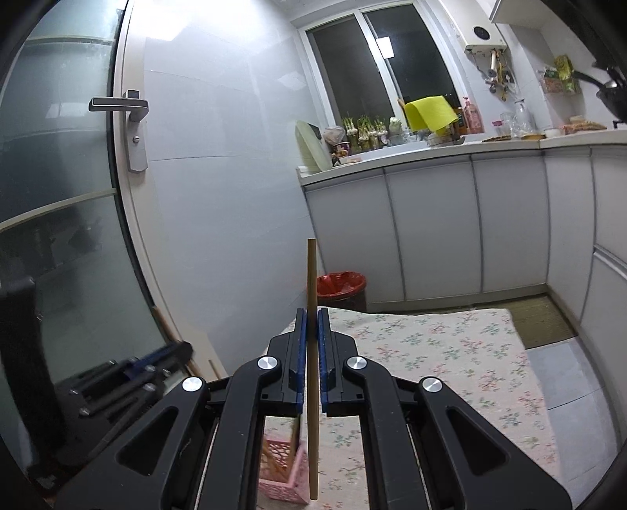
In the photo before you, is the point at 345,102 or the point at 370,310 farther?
the point at 345,102

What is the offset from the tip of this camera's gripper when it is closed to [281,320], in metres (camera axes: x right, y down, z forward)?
(-0.123, 0.202, 0.752)

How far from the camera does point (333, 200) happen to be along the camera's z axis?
1.113 m

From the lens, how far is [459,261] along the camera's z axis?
0.961m

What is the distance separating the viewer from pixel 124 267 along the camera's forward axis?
0.314m

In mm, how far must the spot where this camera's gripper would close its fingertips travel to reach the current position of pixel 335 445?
335

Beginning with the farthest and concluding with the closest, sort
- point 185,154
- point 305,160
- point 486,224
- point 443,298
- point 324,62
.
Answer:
point 324,62
point 305,160
point 443,298
point 486,224
point 185,154

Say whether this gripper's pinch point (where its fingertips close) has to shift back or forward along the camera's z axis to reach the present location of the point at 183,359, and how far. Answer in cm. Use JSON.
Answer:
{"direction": "forward", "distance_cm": 2.8}

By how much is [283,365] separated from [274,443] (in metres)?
0.287

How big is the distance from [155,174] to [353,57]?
5.690ft

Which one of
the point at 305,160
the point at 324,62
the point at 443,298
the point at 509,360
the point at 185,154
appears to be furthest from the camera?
the point at 324,62

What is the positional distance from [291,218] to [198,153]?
1.675 ft

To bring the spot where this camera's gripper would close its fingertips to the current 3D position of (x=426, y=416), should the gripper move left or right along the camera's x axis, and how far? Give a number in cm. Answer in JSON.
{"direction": "right", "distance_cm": 3.0}

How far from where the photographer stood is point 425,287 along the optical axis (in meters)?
1.065

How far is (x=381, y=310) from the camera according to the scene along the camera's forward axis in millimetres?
1195

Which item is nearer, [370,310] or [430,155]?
[430,155]

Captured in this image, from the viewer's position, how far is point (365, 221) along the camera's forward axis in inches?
42.66

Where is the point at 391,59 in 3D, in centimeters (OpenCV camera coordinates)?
(57.2, -144.7, 127.1)

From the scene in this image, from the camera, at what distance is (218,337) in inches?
23.88

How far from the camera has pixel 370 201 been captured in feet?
3.425

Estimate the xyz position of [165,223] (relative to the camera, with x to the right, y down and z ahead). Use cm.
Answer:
(-35.6, -7.9, 49.8)

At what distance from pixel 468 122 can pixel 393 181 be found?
0.872 m

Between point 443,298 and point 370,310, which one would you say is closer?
point 443,298

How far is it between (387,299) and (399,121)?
3.781 feet

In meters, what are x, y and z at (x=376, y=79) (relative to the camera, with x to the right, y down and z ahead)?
(0.458, -1.285, 1.363)

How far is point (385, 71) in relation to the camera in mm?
1312

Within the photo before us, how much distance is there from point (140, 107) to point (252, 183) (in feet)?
1.819
